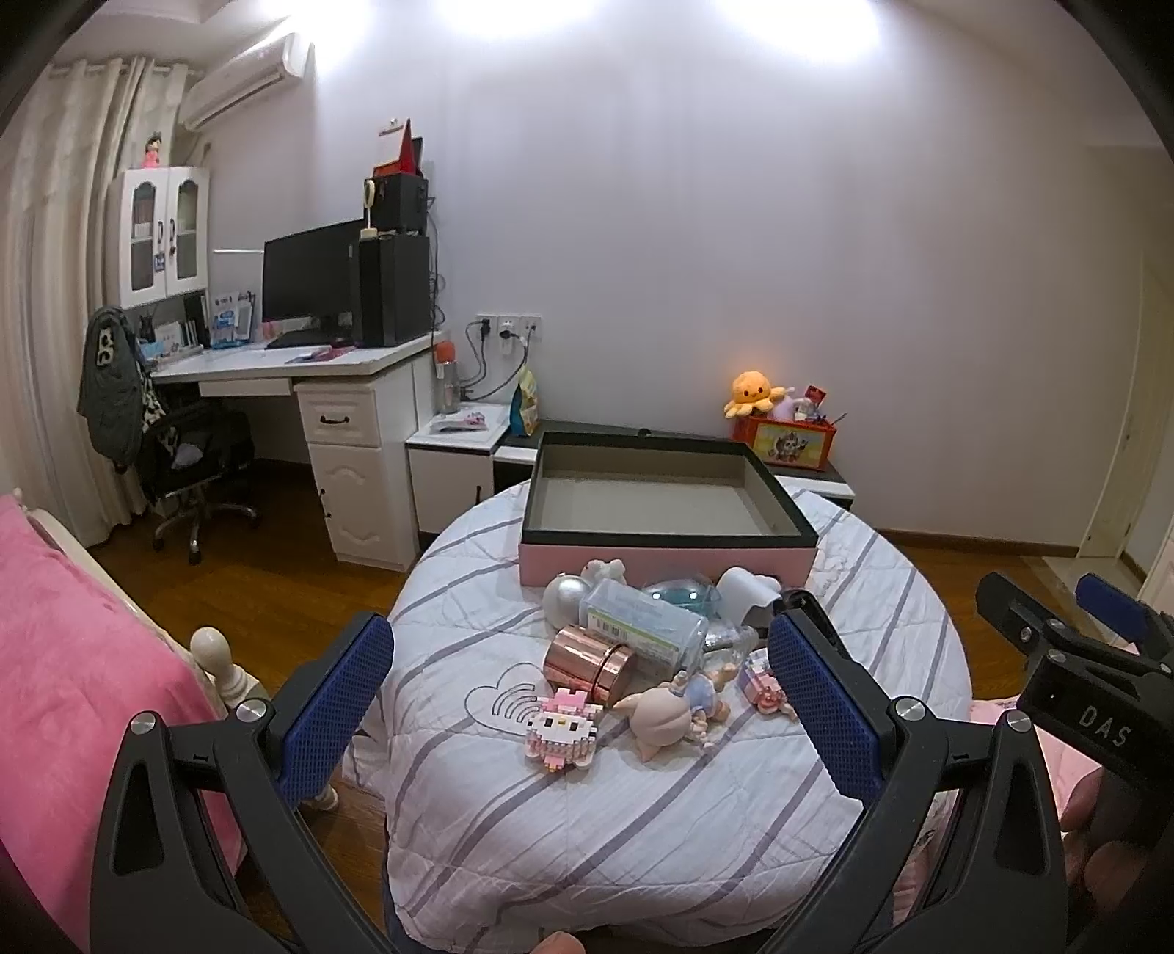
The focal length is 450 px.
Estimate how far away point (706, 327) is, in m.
1.47
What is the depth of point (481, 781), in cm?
22.9
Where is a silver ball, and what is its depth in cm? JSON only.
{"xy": [564, 591], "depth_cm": 34.5}
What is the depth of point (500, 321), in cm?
155.8
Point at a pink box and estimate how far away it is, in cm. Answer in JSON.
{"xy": [666, 505], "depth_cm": 54.0}
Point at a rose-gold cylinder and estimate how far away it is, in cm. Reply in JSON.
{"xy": [580, 660], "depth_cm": 28.2}
